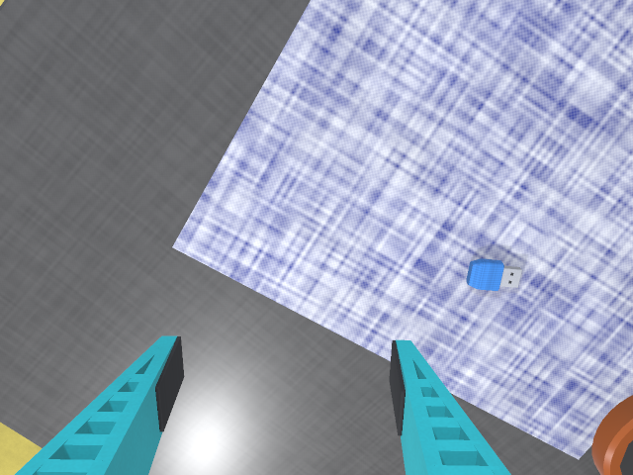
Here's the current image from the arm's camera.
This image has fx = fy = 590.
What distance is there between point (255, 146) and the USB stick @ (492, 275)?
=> 15.8 cm
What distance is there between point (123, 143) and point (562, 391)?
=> 31.7 cm
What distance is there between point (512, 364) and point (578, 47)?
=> 19.8 cm
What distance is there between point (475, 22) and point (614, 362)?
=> 23.7 cm
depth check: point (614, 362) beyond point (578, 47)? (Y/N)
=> Y
